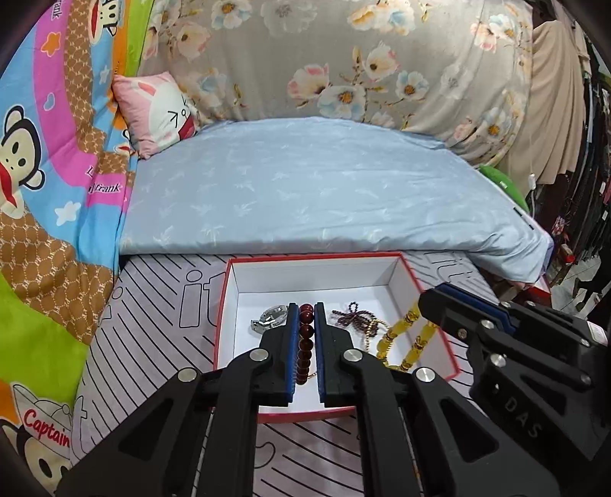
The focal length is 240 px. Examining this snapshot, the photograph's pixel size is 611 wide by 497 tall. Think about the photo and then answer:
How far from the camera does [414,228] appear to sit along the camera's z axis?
408 millimetres

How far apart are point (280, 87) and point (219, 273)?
882 millimetres

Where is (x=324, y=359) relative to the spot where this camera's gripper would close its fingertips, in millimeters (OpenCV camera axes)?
(7, 5, -53)

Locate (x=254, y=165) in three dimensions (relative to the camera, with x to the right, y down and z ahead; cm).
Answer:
(-13.4, -21.6, 57.6)

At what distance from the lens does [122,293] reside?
28.4 cm

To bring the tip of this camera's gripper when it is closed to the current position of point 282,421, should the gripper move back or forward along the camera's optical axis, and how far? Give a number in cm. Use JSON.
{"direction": "forward", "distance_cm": 4.7}

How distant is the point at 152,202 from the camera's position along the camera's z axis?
416 mm

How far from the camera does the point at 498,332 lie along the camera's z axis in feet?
0.238

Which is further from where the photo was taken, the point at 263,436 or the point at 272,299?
the point at 272,299

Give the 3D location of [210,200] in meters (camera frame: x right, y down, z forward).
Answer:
(-0.187, -0.094, 0.430)

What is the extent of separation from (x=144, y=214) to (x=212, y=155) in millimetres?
323

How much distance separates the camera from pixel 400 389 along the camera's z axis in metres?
0.064

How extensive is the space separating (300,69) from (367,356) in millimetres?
1055

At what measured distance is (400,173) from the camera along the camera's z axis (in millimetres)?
627

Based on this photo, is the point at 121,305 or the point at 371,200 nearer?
the point at 121,305

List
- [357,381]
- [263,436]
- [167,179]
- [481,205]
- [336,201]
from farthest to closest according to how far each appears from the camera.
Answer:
[481,205] > [167,179] > [336,201] > [263,436] > [357,381]

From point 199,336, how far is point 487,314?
0.291m

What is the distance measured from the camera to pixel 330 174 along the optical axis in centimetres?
56.0

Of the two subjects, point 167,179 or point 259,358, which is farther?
point 167,179

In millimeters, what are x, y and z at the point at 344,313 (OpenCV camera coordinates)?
(50, 84, 292)

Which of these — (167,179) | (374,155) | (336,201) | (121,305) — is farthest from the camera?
(374,155)

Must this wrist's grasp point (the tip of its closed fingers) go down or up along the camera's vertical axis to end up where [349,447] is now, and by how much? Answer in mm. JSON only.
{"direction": "down", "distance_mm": 165}

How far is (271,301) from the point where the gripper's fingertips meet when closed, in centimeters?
18.9

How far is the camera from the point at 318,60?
745 millimetres

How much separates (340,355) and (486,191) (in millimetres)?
943

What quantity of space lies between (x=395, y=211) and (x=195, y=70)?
981mm

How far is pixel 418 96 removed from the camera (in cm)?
85.0
